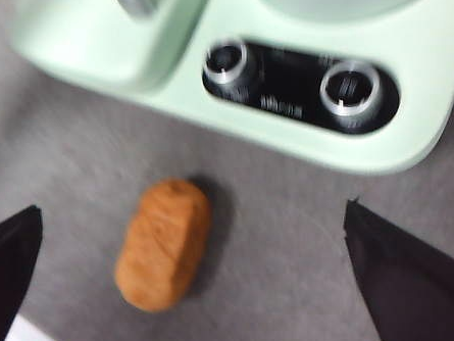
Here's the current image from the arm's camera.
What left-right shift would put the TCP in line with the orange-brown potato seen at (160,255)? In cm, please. left: 2.2cm
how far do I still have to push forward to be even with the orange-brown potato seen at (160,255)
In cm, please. 15.0cm
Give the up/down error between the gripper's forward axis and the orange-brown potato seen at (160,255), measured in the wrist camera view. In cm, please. down: 13.3cm
